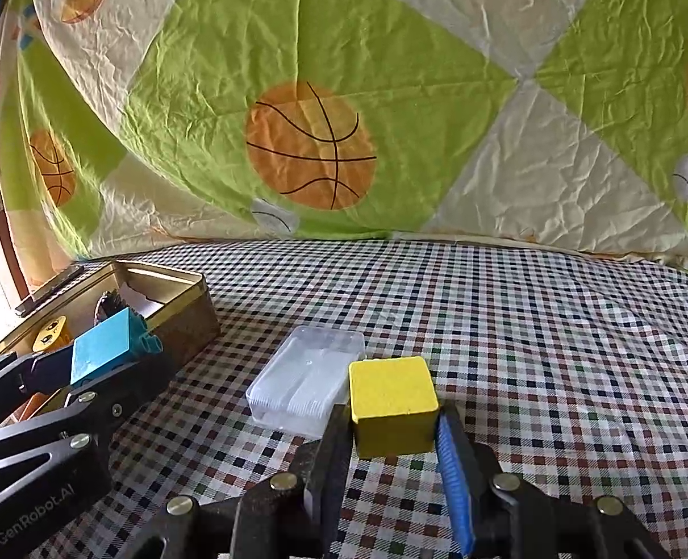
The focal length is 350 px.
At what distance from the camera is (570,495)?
0.123m

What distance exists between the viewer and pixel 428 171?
370 millimetres

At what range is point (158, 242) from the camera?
0.515m

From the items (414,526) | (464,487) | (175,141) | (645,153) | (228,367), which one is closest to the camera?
(464,487)

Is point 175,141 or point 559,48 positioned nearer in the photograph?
point 559,48

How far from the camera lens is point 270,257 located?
0.428 m

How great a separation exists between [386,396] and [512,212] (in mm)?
337

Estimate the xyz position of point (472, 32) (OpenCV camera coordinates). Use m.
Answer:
(0.122, -0.270, 0.286)

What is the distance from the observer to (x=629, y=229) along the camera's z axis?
324 mm

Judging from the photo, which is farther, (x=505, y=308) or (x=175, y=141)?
(x=175, y=141)

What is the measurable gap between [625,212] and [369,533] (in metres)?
0.433

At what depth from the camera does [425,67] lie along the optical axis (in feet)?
1.037

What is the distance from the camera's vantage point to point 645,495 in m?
0.105

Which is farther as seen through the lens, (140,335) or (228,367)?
(228,367)

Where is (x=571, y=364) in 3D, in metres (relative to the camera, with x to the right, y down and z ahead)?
(0.165, 0.059, 0.210)

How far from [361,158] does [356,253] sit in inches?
4.38

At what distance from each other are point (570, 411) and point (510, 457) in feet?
0.190

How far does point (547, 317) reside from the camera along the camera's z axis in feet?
0.876

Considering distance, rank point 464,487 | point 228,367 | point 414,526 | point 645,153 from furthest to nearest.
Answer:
1. point 645,153
2. point 228,367
3. point 414,526
4. point 464,487

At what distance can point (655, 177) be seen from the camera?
287mm

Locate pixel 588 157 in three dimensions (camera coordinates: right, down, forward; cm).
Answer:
(26.9, -15.2, 31.0)

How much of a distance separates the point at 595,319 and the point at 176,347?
1.170ft

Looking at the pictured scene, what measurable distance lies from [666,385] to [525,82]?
0.324 m
